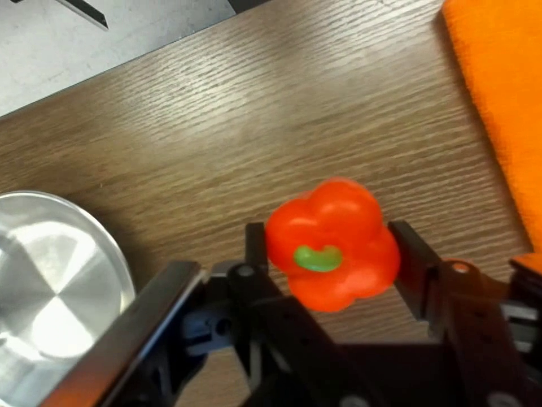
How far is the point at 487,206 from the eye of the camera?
0.797ft

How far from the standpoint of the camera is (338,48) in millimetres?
247

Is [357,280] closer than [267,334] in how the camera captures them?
No

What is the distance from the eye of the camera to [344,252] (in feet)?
0.52

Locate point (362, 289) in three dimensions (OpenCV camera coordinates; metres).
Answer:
(0.035, 0.033, 0.161)

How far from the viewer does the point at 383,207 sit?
0.25 m

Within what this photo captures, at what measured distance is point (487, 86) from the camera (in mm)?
230

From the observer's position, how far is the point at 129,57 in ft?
3.23

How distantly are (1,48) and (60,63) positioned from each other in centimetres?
16.9

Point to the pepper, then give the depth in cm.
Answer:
(345, 217), 16.0 cm

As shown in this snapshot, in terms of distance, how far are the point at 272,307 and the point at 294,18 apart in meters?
0.20

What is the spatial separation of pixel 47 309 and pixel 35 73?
0.95 m

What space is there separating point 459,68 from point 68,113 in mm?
247

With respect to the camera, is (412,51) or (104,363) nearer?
(104,363)

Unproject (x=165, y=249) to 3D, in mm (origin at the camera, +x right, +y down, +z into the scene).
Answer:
(-71, 31, 277)

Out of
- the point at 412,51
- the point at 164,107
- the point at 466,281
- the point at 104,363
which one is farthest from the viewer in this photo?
the point at 164,107

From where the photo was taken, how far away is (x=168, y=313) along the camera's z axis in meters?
0.10

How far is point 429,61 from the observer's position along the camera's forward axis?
0.787 ft
